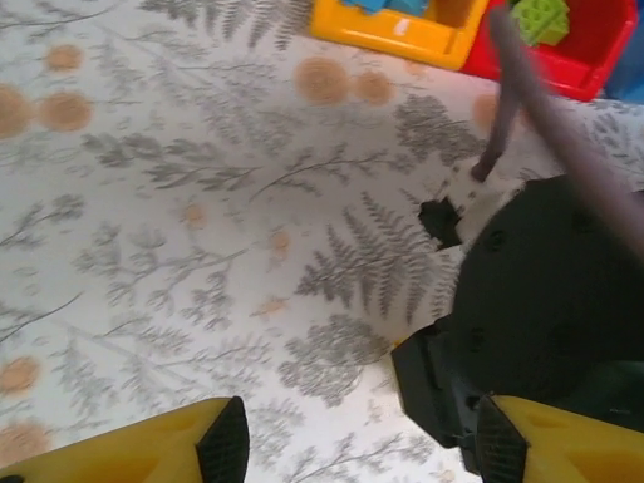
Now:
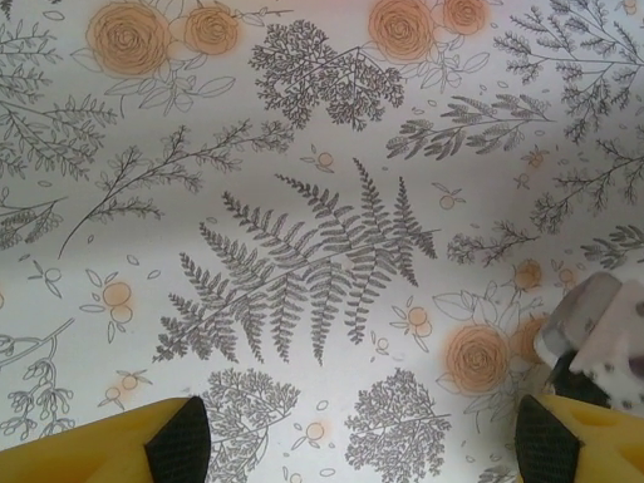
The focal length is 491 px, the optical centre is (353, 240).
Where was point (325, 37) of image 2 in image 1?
[445, 109]
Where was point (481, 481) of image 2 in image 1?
hidden
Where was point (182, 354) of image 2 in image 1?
[314, 294]
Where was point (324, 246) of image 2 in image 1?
[424, 245]
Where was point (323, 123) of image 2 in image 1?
[436, 163]
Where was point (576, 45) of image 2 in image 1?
[609, 155]
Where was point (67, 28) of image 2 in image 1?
[285, 65]
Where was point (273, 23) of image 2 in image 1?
[412, 93]
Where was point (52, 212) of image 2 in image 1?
[249, 175]
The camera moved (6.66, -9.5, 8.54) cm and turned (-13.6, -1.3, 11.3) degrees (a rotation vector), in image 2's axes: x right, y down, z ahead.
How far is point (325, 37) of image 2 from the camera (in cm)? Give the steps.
Match in image 1: (445, 109)
Lens distortion: small
Without the rotation = (445, 109) rotated by (13.6, 1.3, -11.3) degrees = (424, -46)
Disparity in x = 424 - 325 = 99 px
Pixels from centre = 424 - 353 = 71 px
Depth = (focal length * move right - pixels from centre * move ahead) / disparity = (491 * 6.66 - 71 * 8.54) / 99 = (3270.06 - 606.34) / 99 = 2663.72 / 99 = 26.9 cm
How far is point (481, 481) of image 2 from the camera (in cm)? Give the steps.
Match in image 1: hidden, so can't triangulate
Depth by eye ~ 27.3 cm
